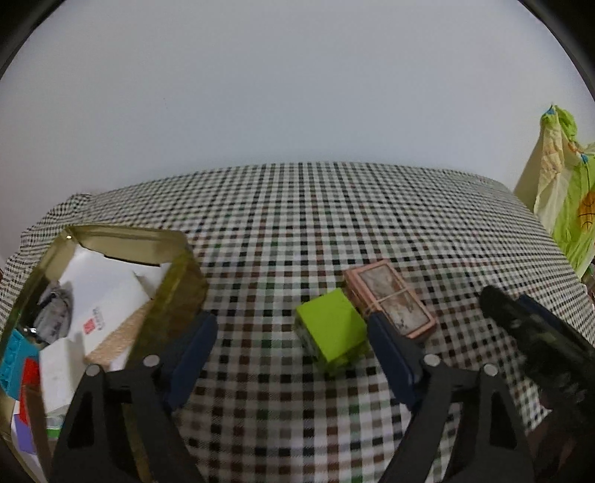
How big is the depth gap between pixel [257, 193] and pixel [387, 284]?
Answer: ~11.6cm
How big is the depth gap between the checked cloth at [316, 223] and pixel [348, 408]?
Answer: ~11.7cm
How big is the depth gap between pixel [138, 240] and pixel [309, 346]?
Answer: ~3.1cm
